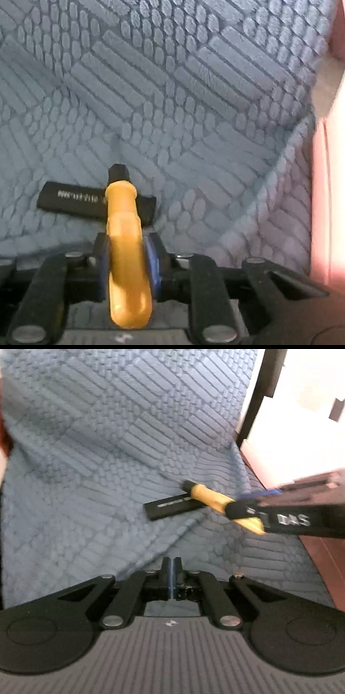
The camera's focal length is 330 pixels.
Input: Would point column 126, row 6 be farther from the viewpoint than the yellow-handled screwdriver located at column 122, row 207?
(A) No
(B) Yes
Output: (B)
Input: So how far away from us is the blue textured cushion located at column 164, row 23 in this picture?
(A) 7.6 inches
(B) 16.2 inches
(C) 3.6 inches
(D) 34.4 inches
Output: (A)
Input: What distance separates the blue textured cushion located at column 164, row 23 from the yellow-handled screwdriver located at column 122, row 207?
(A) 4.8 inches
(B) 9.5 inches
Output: (A)
